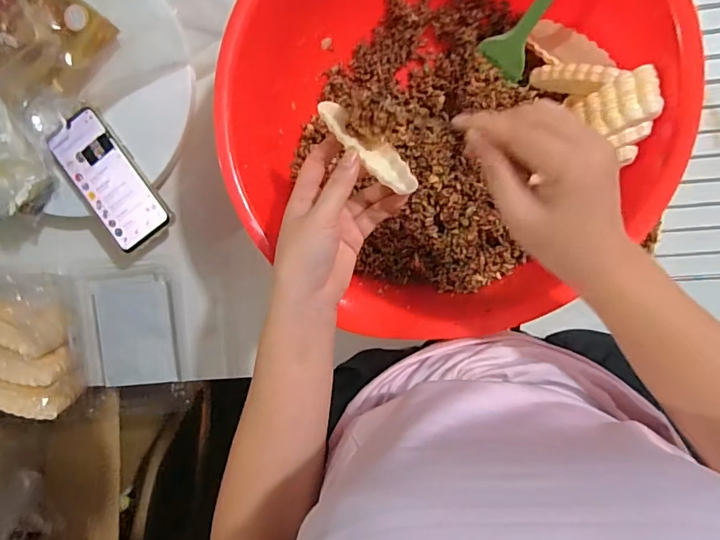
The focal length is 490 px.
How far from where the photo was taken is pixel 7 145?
499mm

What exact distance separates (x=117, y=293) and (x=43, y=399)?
0.151m

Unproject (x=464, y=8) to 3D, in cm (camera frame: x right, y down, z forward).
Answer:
(10.8, -27.6, 53.1)

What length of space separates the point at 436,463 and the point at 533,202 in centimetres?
16.4

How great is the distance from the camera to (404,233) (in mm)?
518

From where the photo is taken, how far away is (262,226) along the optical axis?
447 mm

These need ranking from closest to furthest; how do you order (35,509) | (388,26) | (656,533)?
(656,533), (388,26), (35,509)

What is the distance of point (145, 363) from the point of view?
0.616 m

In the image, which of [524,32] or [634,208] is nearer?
[634,208]

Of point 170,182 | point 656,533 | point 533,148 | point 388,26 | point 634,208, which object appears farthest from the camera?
point 170,182

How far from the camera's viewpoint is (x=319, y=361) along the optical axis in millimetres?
382

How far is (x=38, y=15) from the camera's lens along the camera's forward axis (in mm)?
492

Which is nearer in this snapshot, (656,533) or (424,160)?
(656,533)

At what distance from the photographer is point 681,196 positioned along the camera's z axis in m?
0.741

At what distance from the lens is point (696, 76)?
0.408 m

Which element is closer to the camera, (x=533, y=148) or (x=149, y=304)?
(x=533, y=148)

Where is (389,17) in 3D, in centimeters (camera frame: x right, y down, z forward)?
(3.0, -27.4, 53.8)

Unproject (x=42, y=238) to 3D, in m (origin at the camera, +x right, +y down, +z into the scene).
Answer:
(-0.438, -0.043, 0.647)

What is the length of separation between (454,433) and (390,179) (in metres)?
0.185

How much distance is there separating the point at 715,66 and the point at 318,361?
0.658 metres

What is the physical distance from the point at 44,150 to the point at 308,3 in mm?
340

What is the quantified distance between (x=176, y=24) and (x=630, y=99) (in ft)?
1.551

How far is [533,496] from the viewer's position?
0.226 m
